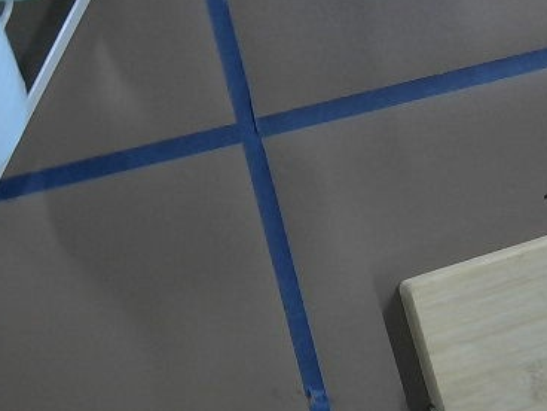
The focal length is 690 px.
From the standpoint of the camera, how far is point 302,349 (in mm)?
334

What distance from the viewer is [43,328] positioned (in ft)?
1.06

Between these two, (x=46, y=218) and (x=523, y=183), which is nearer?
(x=46, y=218)

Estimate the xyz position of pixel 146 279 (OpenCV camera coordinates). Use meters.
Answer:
(-0.061, 0.035, 0.329)

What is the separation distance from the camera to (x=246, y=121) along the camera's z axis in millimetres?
337

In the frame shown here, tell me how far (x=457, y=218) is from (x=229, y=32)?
144mm

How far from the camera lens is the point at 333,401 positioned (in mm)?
334

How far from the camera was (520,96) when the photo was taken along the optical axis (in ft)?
1.15

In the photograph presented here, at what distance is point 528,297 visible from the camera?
33.3 cm

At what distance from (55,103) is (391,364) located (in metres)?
0.20

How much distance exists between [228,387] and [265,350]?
2.5 centimetres

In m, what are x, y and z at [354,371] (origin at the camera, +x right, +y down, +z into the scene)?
(0.040, 0.081, 0.336)

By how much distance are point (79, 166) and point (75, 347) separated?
0.09m

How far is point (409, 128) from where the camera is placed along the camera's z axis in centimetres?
34.4

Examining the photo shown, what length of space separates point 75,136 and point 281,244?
0.11 meters

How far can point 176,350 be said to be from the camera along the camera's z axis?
32.9 cm

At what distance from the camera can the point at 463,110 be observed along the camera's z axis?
13.66 inches

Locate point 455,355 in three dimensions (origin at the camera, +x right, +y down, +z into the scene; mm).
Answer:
(87, 72, 329)

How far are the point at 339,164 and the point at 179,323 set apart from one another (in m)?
0.11
